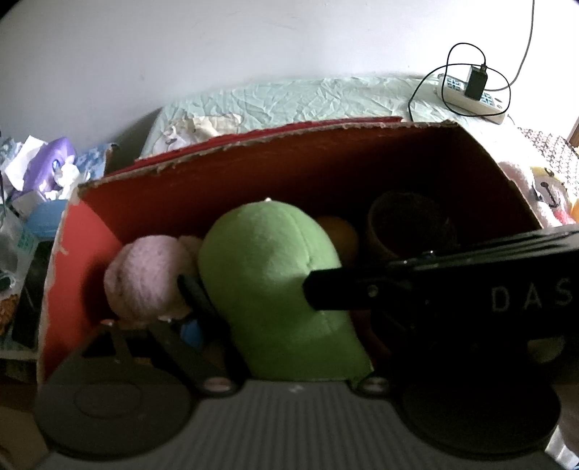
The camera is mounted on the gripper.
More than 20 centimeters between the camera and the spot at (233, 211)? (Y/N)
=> N
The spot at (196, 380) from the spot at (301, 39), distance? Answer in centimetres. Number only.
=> 55.3
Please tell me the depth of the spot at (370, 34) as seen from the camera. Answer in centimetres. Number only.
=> 42.3
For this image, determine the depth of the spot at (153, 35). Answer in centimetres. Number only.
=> 32.7
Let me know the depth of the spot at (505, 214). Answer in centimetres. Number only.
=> 14.6
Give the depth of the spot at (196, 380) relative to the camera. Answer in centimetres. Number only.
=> 5.9
